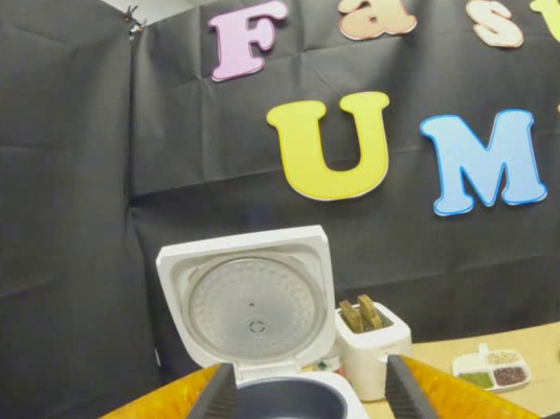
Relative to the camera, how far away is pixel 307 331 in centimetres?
52.0

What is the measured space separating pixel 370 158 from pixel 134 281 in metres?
0.879

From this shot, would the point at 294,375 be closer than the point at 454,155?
Yes

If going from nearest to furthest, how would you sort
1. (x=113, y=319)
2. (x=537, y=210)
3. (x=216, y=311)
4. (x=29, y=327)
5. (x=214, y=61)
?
(x=216, y=311)
(x=29, y=327)
(x=537, y=210)
(x=113, y=319)
(x=214, y=61)

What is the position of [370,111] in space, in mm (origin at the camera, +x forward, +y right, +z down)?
(945, 268, -340)

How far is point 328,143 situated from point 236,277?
0.638 meters

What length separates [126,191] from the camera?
3.598ft

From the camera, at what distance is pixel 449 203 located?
0.866 m

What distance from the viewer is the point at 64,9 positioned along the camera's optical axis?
0.836 meters

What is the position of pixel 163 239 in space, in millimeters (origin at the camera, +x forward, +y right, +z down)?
(1088, -397, 115)

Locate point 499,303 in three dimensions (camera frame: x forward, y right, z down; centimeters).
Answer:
(80.4, 65.1, 31.9)

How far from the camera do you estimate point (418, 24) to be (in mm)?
909

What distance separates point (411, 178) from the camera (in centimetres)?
90.3

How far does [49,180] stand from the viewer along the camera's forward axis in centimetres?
80.8

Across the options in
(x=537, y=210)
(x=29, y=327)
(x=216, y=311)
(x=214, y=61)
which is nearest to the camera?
(x=216, y=311)

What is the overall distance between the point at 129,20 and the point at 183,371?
172.0 cm

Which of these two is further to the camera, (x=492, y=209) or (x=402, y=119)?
(x=402, y=119)

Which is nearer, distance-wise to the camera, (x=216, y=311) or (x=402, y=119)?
(x=216, y=311)

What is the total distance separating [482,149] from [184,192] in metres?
0.950

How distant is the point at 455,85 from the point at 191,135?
0.892 m

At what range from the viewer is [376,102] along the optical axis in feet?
3.085

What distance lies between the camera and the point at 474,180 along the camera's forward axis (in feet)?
2.767

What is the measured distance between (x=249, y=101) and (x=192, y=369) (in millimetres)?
1098
